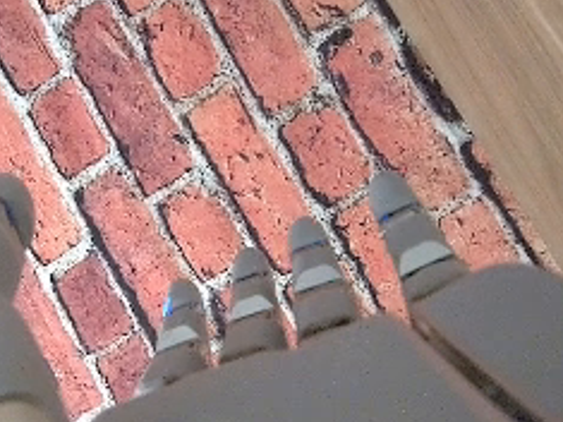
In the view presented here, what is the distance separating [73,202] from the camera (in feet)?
1.706

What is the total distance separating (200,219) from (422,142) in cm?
21.6

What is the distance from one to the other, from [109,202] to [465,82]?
335 mm

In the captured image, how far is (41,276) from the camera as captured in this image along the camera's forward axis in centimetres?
52.0

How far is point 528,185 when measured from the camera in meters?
0.494

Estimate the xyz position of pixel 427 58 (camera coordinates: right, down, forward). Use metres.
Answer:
(0.122, -0.124, 0.519)

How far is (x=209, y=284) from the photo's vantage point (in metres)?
0.522

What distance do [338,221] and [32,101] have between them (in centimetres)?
33.0

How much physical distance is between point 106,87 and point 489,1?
0.334 m

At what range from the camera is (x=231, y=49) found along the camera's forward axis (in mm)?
523

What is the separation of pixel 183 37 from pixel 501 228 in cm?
33.7

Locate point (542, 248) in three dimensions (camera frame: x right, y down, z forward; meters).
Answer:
(0.221, 0.031, 0.532)

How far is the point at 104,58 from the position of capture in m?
0.520

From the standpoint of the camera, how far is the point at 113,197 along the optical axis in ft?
1.708

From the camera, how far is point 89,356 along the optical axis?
0.522m

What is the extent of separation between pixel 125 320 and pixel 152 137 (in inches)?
6.81

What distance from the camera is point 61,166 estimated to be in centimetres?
51.9

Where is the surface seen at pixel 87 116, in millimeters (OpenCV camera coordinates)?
(-200, -90, 520)
